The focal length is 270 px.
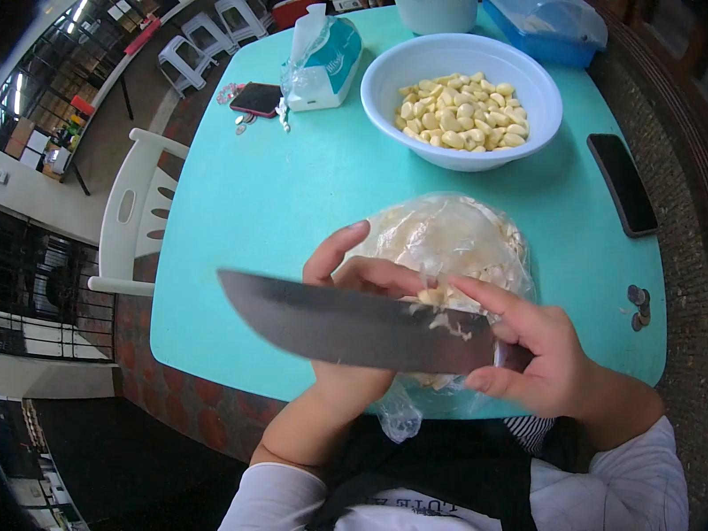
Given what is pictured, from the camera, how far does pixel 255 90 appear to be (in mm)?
484

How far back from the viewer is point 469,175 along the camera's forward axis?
31.5 centimetres

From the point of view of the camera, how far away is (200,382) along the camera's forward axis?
3.790 ft

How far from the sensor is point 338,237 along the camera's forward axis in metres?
0.15

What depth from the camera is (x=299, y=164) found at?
1.346 ft

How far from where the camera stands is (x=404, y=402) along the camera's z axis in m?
0.21

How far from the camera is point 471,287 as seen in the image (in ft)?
0.51

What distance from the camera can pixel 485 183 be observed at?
1.008ft

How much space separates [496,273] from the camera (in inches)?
8.99

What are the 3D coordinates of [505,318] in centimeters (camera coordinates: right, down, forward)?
(9.1, 3.2, 14.4)
